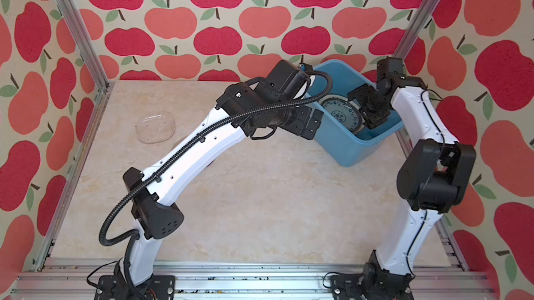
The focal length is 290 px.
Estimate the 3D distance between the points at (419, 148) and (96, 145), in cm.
97.1
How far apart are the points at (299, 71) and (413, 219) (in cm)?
37.1
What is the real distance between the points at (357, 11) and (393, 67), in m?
0.354
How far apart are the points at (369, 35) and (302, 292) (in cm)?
89.5
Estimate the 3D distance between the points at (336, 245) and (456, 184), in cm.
40.7
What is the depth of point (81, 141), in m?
1.109
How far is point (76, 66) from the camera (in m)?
1.078
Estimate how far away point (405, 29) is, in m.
1.068
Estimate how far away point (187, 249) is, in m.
0.825
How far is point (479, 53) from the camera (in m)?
0.794
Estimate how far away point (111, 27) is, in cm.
107.6
